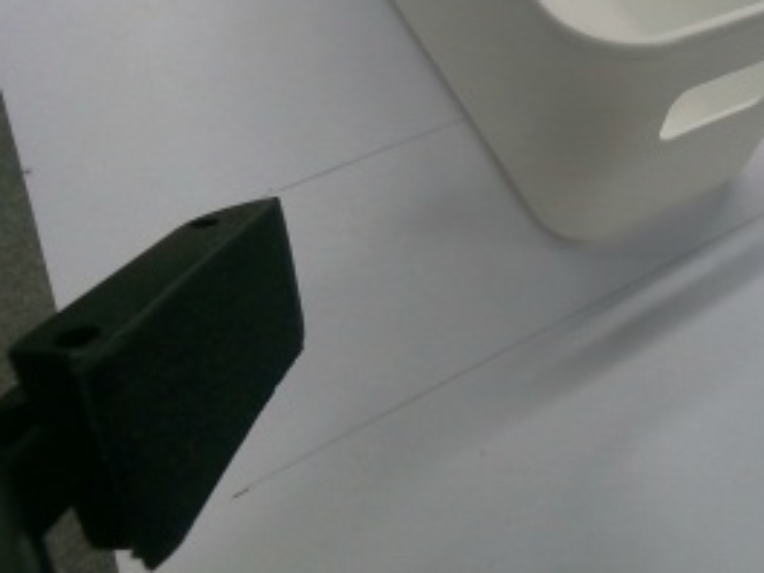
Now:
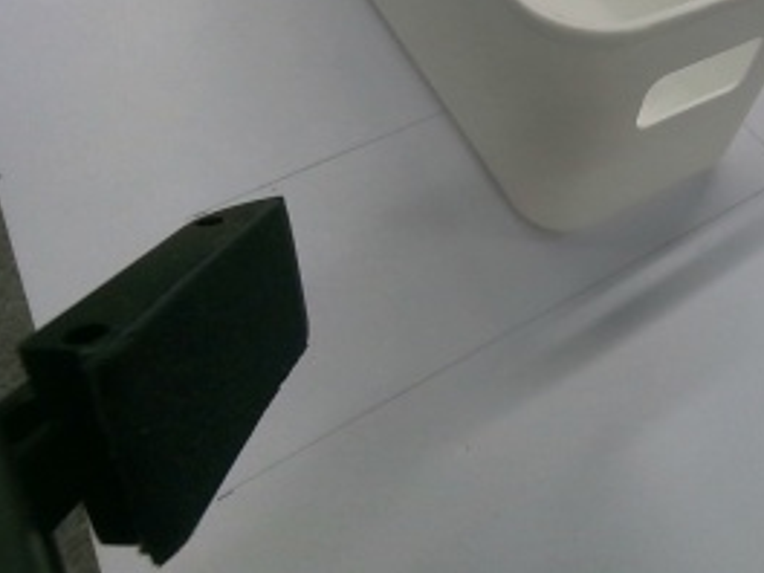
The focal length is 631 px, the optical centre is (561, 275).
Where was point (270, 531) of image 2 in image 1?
[283, 530]
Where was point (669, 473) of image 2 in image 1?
[682, 485]
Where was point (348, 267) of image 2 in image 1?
[367, 270]
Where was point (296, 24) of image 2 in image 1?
[322, 28]
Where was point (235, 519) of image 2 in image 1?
[249, 517]
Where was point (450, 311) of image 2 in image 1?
[466, 316]
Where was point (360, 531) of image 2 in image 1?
[372, 533]
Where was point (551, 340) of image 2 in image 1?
[566, 348]
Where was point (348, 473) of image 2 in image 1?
[362, 475]
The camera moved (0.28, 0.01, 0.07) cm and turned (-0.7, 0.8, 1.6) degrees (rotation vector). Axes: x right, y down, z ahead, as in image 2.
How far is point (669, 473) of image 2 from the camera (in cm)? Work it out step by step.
In image 1: (682, 485)
Lens distortion: small
With the camera's turn undone = (682, 485) rotated by (0.7, -0.8, -1.6) degrees = (678, 473)
Shift in x = 678 - 669 = 9 px, too small to triangulate
Estimated depth ~ 18.3 cm
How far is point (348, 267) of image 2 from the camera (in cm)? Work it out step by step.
In image 1: (367, 270)
Lens distortion: small
With the camera's turn undone = (367, 270) rotated by (0.7, -0.8, -1.6) degrees = (357, 268)
Shift in x = 357 - 348 = 9 px, too small to triangulate
Estimated depth ~ 20.8 cm
